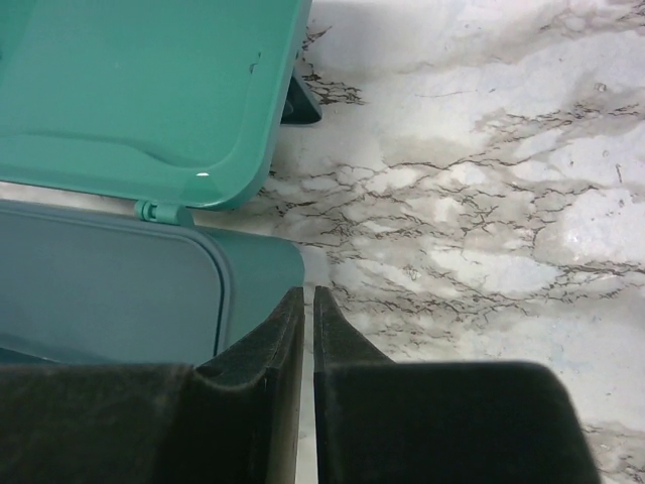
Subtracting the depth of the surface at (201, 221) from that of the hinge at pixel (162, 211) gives -13.7 cm.
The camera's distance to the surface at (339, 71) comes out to 26.6 cm.
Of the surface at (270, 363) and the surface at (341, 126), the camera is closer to the surface at (270, 363).
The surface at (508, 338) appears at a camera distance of 24.6 cm.
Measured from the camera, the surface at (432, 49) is 25.3 cm away.
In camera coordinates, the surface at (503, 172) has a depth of 24.5 cm.
